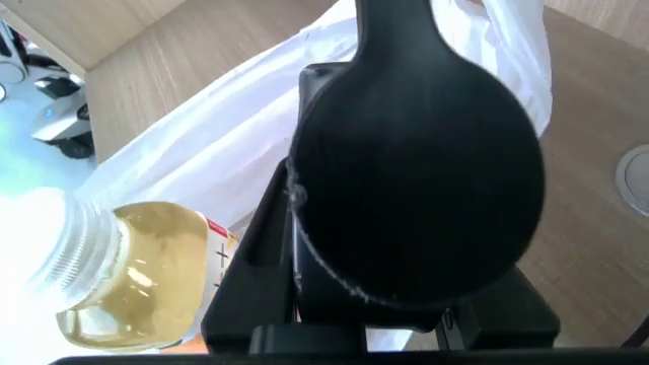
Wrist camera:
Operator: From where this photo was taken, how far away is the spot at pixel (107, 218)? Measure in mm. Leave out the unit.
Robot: 116
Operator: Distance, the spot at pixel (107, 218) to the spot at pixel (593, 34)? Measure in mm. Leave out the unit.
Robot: 316
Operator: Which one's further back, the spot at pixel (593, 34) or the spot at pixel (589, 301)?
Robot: spot at pixel (593, 34)
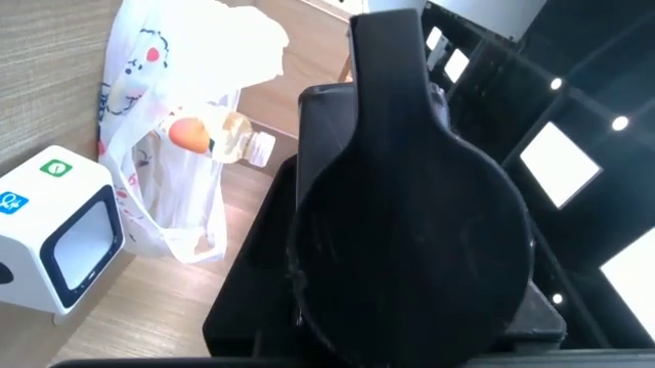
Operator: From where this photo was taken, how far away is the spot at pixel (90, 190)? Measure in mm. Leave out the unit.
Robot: 260
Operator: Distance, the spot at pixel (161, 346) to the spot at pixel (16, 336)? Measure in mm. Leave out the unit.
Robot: 171
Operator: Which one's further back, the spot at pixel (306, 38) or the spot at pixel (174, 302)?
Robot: spot at pixel (306, 38)
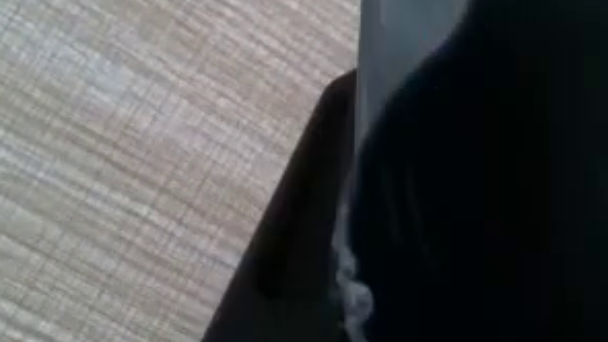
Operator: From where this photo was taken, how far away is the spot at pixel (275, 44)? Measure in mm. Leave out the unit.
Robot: 171
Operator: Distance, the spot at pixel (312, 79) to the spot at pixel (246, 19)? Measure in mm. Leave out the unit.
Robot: 22
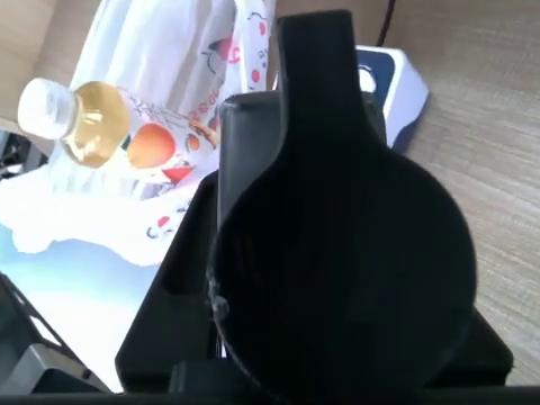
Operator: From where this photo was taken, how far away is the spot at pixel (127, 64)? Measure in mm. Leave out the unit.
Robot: 375
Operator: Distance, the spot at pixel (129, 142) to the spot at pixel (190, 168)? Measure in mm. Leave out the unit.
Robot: 63
